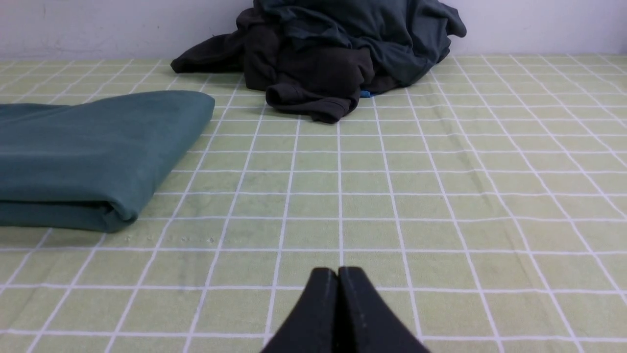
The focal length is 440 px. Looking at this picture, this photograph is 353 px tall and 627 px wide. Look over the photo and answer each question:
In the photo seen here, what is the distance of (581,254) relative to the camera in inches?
13.62

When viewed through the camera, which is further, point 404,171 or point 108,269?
point 404,171

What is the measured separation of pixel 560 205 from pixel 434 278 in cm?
16.0

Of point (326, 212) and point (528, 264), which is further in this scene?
point (326, 212)

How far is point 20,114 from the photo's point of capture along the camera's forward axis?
0.54m

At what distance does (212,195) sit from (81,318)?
152mm

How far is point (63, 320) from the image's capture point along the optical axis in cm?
29.2

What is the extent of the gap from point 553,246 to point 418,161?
0.16 meters

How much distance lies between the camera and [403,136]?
0.51 metres

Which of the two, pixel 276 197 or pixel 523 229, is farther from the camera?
pixel 276 197

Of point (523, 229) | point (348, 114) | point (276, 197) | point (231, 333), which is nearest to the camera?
point (231, 333)

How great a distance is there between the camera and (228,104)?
58.6cm

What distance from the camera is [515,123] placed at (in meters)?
0.54

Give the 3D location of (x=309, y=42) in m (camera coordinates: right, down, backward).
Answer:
(-0.017, -0.184, -0.577)

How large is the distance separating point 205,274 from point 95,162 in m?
0.14

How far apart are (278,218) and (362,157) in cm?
13.2

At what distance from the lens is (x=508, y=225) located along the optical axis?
376 mm

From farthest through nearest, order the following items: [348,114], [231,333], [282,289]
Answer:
1. [348,114]
2. [282,289]
3. [231,333]

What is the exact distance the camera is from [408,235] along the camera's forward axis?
0.36 metres

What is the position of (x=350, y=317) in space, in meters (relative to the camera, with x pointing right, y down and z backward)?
(0.006, 0.026, -0.088)

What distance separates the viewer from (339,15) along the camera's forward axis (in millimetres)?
575

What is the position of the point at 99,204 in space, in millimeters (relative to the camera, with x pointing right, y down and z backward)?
(-178, 16, -356)

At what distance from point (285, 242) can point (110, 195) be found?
0.450 ft
